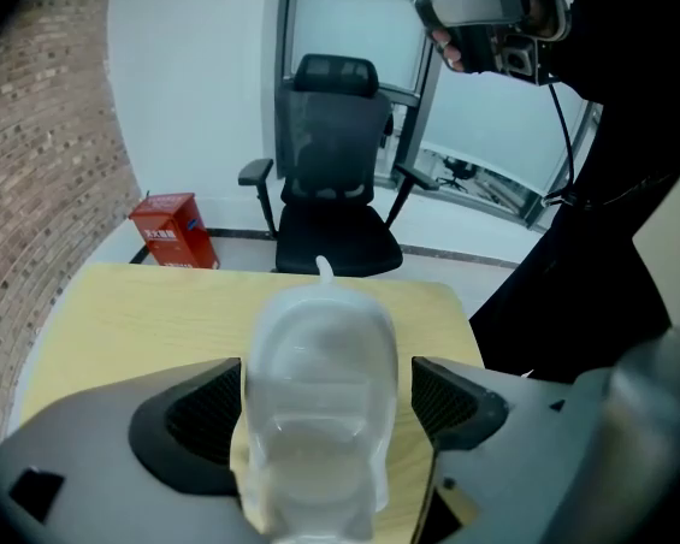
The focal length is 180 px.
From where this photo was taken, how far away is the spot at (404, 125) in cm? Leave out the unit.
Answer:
96.8
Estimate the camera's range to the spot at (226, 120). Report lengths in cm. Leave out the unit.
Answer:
70.9
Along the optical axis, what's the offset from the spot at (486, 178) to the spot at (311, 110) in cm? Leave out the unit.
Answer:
-60.1
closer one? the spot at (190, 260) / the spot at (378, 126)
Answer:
spot at (378, 126)
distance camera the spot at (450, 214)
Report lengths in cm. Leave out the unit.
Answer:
130.1
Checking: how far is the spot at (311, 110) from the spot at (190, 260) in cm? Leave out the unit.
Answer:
96.5
